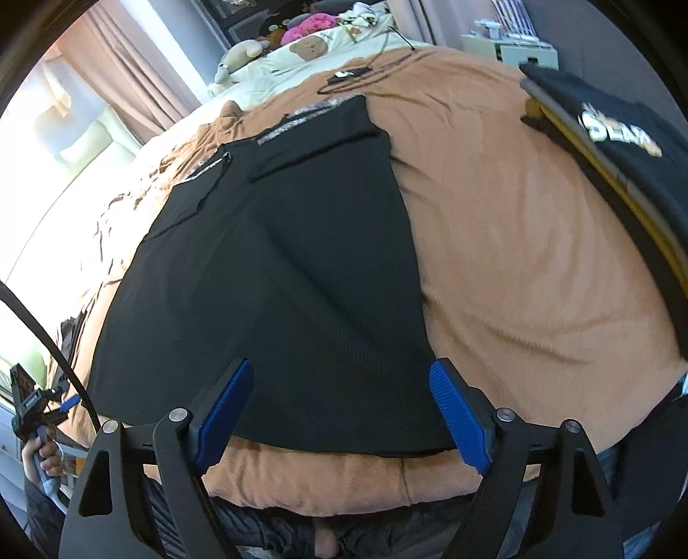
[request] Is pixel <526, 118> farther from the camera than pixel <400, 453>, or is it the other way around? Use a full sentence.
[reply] Of pixel <526, 118> and pixel <400, 453>, the more distant from the viewpoint is pixel <526, 118>.
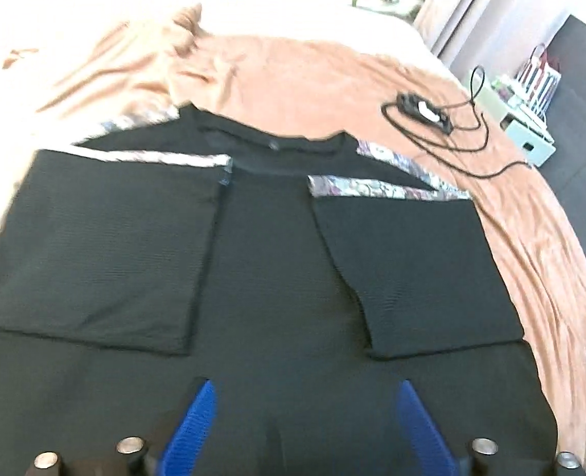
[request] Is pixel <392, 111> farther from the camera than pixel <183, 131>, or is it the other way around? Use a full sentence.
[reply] Of pixel <392, 111> and pixel <183, 131>, the more distant from the viewpoint is pixel <392, 111>.
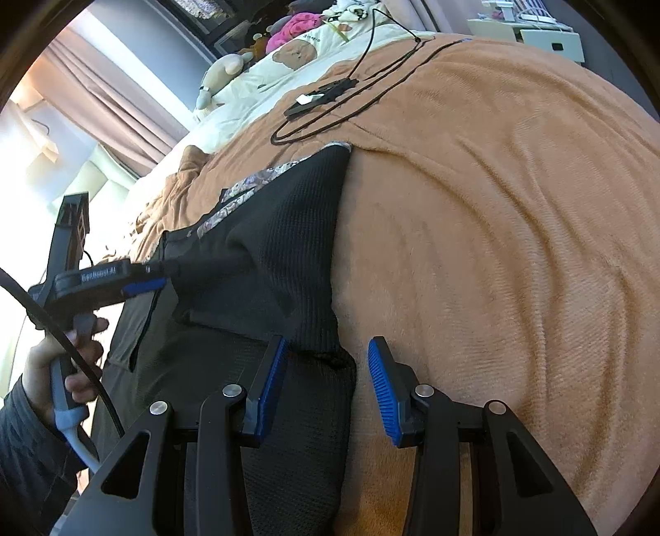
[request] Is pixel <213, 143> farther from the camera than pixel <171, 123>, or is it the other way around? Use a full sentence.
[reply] Of pixel <213, 143> and pixel <171, 123>, the more distant from the viewpoint is pixel <171, 123>.
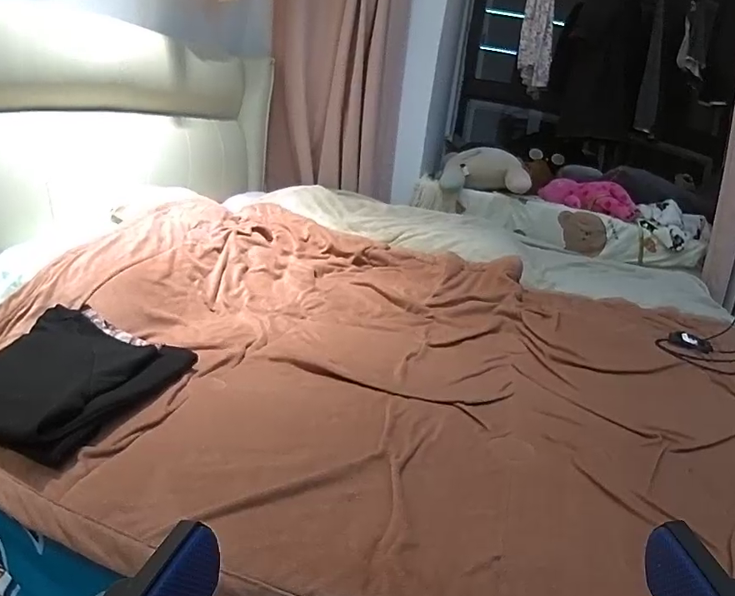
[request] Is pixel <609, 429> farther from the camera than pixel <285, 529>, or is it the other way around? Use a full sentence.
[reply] Of pixel <609, 429> and pixel <285, 529>, the more distant from the viewpoint is pixel <609, 429>.
